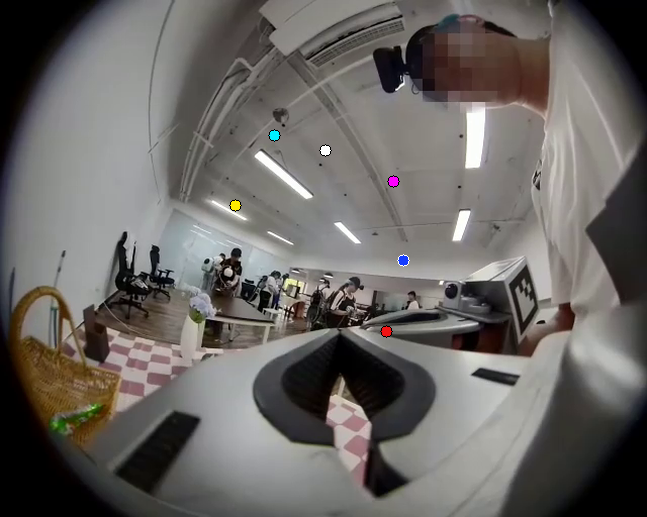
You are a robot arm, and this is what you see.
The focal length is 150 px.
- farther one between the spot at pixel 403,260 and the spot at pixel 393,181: spot at pixel 403,260
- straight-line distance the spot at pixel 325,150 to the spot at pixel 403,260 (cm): 368
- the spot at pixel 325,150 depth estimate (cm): 239
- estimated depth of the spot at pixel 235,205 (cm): 430
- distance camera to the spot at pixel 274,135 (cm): 221
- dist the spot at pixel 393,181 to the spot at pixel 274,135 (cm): 231
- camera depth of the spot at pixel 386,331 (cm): 11
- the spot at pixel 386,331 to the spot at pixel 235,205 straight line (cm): 555
